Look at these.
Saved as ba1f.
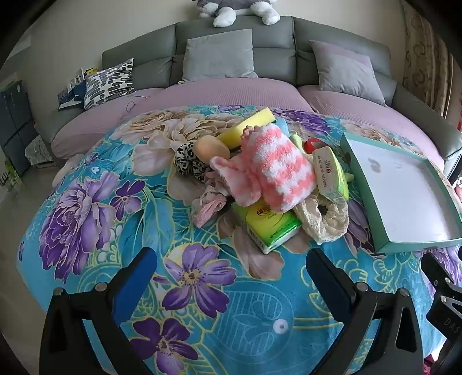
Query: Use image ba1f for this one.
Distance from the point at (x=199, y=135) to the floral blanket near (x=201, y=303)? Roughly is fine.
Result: I get 29 centimeters.
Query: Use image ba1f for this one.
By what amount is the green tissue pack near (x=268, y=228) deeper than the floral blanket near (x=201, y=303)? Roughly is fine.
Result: Roughly 3 centimeters.
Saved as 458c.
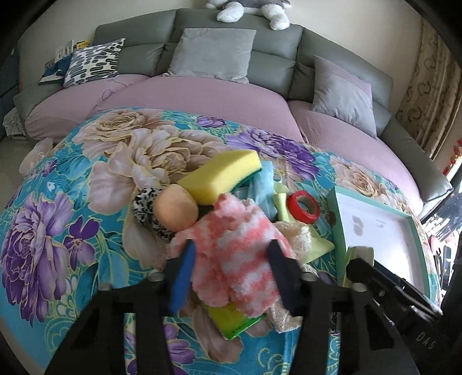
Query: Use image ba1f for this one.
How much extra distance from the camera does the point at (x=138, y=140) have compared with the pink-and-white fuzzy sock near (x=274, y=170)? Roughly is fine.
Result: 18 centimeters, approximately.
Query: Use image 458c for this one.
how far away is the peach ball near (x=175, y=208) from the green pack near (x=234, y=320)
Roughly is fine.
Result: approx 12 centimeters
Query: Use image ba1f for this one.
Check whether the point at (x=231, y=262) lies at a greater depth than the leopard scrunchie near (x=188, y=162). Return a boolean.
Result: False
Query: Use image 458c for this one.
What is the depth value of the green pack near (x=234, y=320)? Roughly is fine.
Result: Looks like 13 centimeters.
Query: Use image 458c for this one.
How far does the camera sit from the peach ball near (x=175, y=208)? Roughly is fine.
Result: About 17 centimeters.
